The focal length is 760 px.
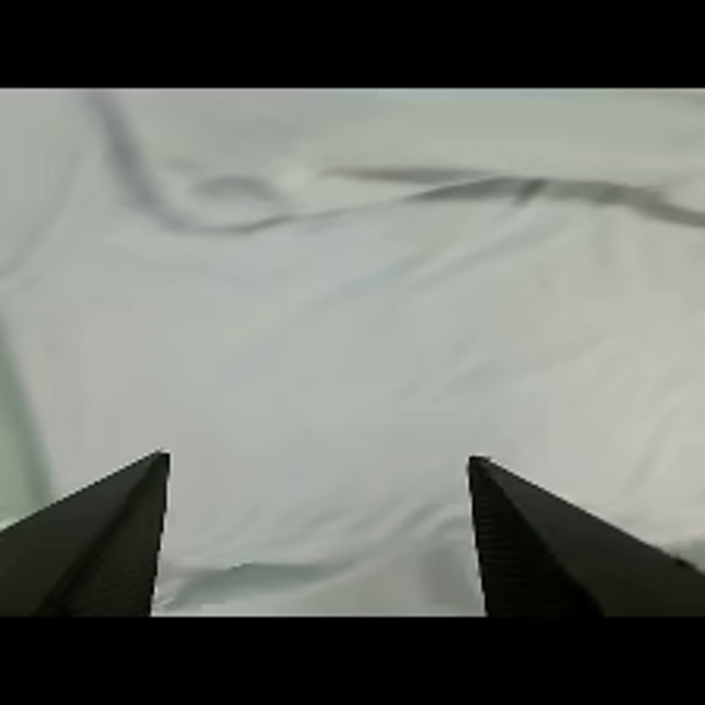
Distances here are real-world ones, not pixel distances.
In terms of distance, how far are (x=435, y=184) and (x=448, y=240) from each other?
0.027m

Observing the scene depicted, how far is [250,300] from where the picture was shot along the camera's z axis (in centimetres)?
27.1

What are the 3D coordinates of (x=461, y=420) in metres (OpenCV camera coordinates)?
(0.063, 0.026, 0.358)

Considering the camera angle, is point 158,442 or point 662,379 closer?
point 158,442

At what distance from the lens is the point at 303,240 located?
0.266m

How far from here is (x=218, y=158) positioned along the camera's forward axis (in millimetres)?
235

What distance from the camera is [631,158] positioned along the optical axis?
310 mm

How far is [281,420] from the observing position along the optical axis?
0.311m

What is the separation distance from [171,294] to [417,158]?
0.320 feet

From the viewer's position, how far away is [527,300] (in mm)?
333

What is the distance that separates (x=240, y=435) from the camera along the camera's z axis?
307mm

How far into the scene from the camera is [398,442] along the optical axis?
34.8cm

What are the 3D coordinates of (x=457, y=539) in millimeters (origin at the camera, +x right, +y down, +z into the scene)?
(70, 95, 411)

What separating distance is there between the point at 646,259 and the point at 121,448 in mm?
249

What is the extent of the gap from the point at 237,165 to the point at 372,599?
0.857ft

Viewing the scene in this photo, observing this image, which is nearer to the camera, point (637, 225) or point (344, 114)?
point (344, 114)

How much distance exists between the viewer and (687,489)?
0.493 m

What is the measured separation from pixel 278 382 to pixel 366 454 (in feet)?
0.221

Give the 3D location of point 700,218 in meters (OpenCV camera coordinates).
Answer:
(0.172, -0.068, 0.351)

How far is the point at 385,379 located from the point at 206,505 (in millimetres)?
93
